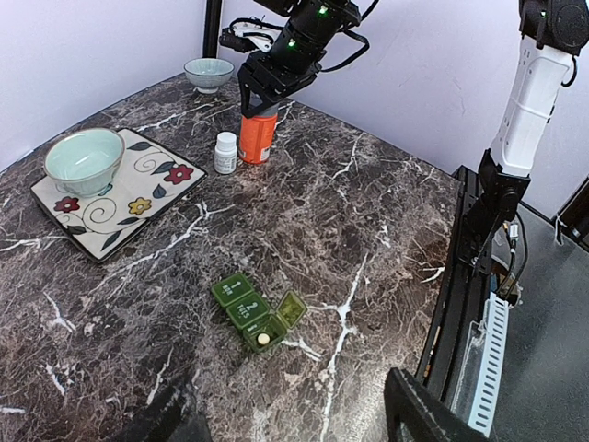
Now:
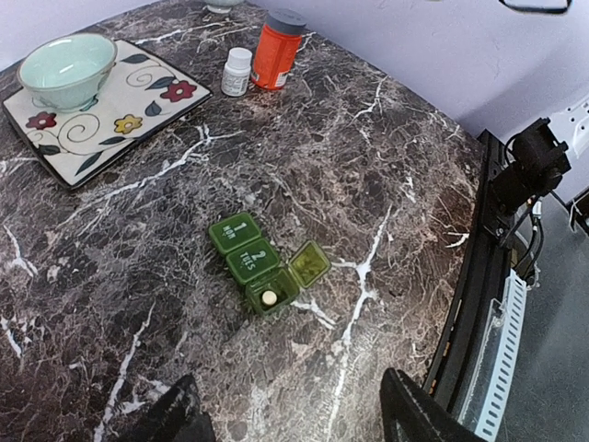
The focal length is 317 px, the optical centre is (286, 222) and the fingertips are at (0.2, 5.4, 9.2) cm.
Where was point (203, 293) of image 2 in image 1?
[211, 338]
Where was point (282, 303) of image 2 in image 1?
[273, 342]
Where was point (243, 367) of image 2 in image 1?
[245, 395]
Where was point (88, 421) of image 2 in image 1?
out of view
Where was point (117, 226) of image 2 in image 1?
[138, 290]
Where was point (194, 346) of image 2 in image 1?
[206, 380]
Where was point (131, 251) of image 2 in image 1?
[151, 310]
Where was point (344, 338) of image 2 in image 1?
[329, 367]
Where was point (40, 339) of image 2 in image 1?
[80, 380]
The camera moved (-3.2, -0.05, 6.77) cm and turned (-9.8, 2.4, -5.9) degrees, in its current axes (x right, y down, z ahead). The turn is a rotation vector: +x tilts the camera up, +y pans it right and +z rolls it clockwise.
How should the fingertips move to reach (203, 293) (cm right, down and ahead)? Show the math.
Same point in image 1: (211, 338)
Lens distortion: too large to triangulate
Depth by eye ≈ 25.2 cm
Right of the camera ≈ -6.9 cm
Down from the camera ≈ 5.9 cm
Offset = (right, down, depth) - fingertips = (-6.9, 5.9, 25.2) - (0.2, 5.4, 9.2) = (-7.1, 0.5, 16.0) cm
Would the fingertips close on that exact spot? no
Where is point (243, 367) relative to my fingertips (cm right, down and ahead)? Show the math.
Same point in image 1: (245, 395)
Lens distortion: too large to triangulate
Depth by eye ≈ 23.0 cm
Right of the camera ≈ -3.4 cm
Down from the camera ≈ 11.4 cm
Offset = (right, down, depth) - fingertips = (-3.4, 11.4, 23.0) - (0.2, 5.4, 9.2) = (-3.6, 6.0, 13.8) cm
Would the fingertips close on that exact spot? no
